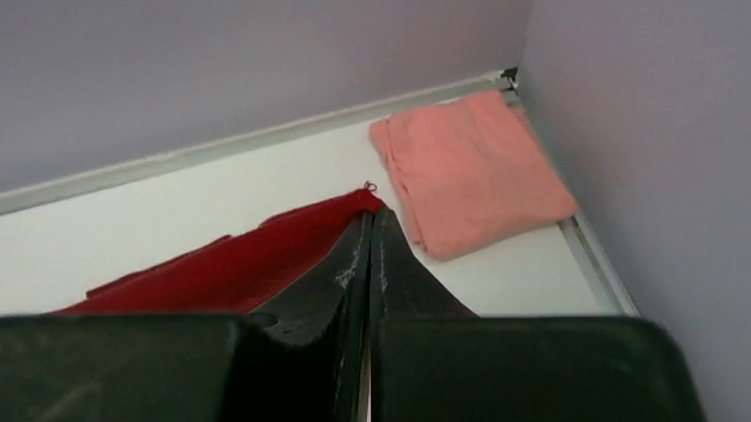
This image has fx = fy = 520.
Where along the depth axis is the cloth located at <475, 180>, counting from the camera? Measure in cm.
66.1 centimeters.
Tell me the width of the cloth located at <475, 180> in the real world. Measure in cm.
19.9 centimeters.
